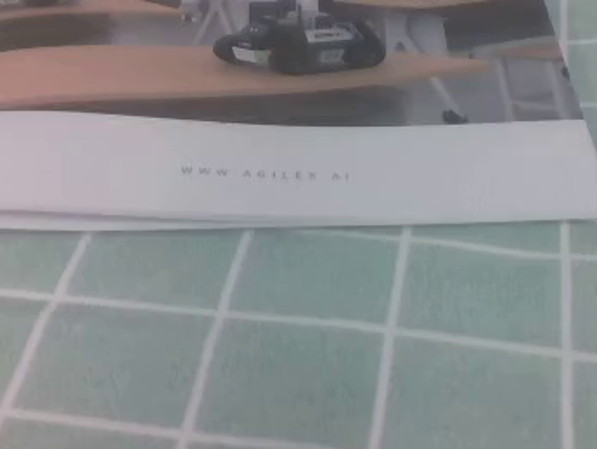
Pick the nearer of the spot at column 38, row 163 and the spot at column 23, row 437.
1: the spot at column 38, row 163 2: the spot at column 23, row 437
2
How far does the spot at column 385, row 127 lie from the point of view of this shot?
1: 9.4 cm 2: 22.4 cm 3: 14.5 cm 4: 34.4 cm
4
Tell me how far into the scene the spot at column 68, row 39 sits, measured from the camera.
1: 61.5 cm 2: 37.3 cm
2
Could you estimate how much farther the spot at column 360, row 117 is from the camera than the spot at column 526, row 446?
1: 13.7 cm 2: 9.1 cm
2
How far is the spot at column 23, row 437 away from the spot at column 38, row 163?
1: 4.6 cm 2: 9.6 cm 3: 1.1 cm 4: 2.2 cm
2
